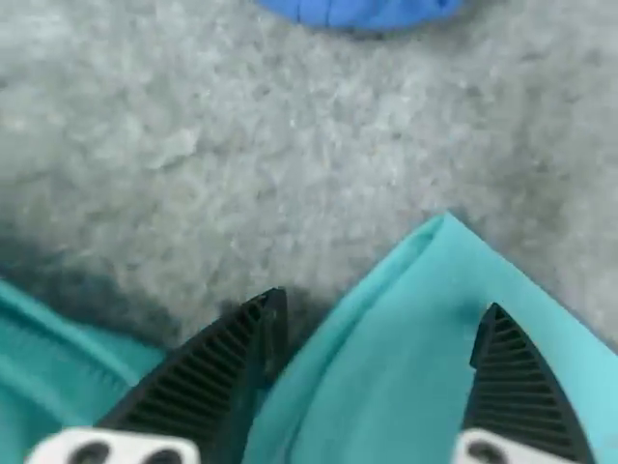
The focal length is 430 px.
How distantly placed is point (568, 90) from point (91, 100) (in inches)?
4.67

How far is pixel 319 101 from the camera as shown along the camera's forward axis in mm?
108

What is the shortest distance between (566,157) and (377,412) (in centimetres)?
8.6

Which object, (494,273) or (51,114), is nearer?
(51,114)

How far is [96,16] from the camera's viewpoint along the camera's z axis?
0.099 metres

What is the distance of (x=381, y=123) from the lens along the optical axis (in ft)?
0.362

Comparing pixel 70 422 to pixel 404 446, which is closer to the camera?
pixel 70 422

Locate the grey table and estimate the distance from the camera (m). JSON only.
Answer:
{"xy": [193, 145], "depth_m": 0.107}

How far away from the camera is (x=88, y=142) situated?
0.105 m

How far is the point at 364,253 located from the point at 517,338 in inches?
1.67

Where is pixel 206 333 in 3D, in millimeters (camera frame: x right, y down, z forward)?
(-26, 24, 103)

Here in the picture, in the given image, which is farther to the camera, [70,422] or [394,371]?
[394,371]

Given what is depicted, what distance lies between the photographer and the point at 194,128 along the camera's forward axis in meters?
0.106

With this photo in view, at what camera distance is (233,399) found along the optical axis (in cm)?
9.0

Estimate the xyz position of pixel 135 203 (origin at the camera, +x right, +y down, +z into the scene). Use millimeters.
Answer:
(-46, -7, 109)

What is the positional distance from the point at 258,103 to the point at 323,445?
9.0 centimetres

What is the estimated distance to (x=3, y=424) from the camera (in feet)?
0.310

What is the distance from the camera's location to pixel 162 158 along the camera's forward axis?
0.352 feet
